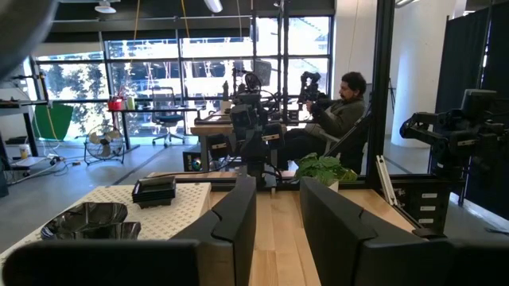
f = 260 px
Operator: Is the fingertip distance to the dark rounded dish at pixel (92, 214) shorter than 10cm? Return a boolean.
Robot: false
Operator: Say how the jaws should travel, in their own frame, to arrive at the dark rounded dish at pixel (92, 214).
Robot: 22.8cm to the left, then 14.7cm down, then 19.0cm forward
